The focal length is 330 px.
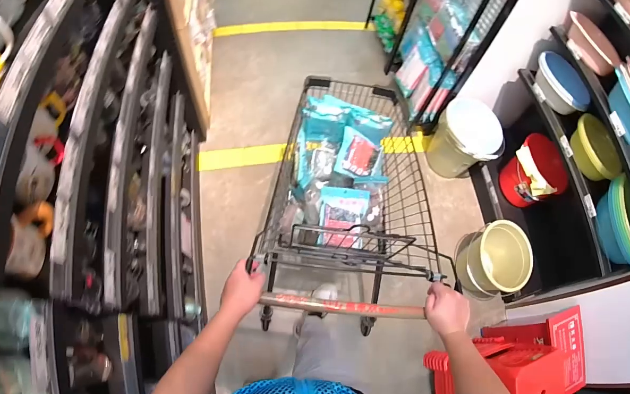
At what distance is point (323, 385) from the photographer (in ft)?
1.31

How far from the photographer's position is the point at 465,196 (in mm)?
1753

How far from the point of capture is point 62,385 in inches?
10.57

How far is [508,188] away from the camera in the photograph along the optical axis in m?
1.58

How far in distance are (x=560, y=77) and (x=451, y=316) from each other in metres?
1.19

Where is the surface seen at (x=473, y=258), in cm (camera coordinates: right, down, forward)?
(72.9, 27.3, 134.5)

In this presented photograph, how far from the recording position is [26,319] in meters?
0.27

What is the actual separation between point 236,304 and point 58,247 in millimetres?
303

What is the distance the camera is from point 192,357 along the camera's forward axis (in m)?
0.39

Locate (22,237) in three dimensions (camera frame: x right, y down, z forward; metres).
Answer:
(-0.400, 0.053, 0.309)

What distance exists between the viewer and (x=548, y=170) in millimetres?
1353

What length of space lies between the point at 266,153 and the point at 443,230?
104.2cm

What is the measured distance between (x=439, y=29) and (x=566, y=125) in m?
0.76

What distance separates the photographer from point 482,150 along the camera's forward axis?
4.671ft

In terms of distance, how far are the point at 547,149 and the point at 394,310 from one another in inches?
55.12

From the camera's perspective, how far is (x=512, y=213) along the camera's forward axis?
62.56 inches

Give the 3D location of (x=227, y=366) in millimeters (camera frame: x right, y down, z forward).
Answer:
(-371, 739, 1244)
